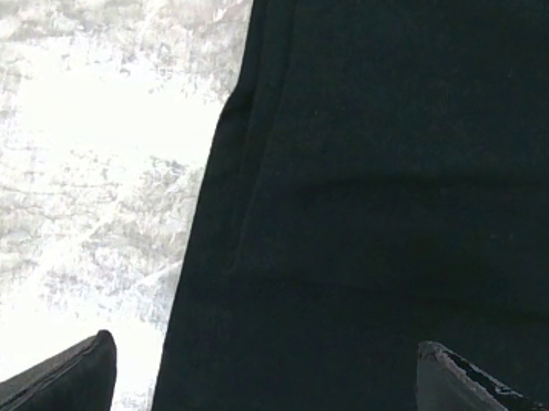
- How much do the fingers need to go left or right to get in line with the black cloth at column 502, row 158? Answer in mm.
- Right: 90 mm
- How much farther forward along the approach axis is the black cloth at column 502, row 158 than the fingertips? Answer in mm.
- Approximately 109 mm
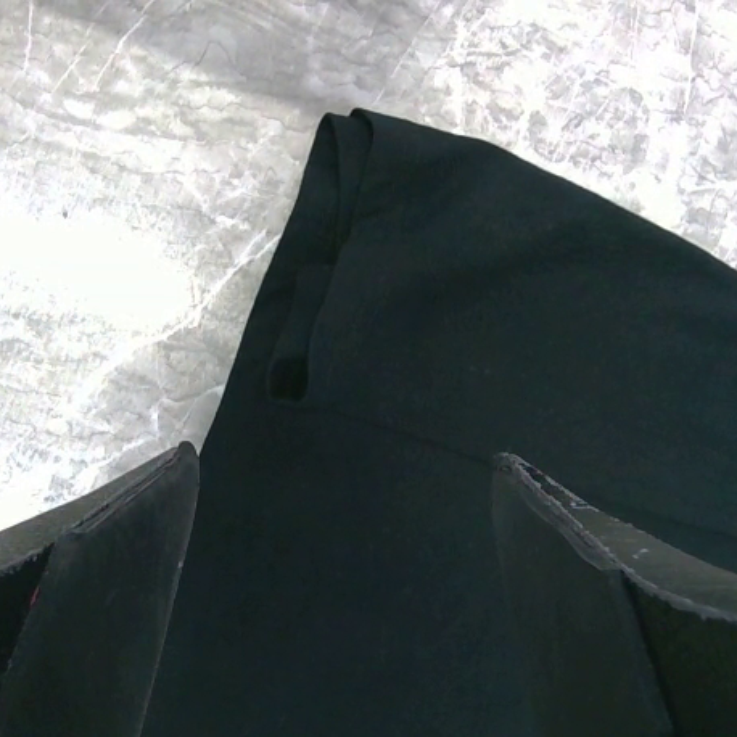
- How much do the fingers need to go left or right to get in line with the large plain black cloth t-shirt at column 461, row 309? Answer in mm.
- Right: 46 mm
- How much farther forward along the approach axis is the large plain black cloth t-shirt at column 461, row 309 than the fingertips? Answer in mm.
- Approximately 126 mm
